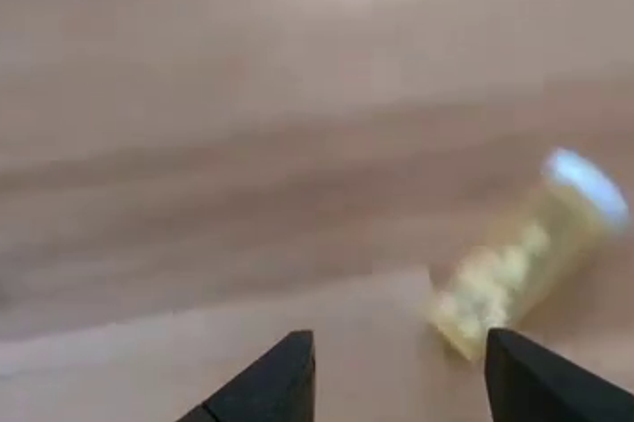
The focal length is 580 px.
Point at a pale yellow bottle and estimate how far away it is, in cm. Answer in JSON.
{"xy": [570, 218], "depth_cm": 18.7}
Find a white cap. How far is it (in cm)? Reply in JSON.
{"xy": [570, 170], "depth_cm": 18.7}
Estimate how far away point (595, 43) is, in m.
0.19
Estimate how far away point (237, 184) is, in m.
0.18
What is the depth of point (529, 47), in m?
0.19
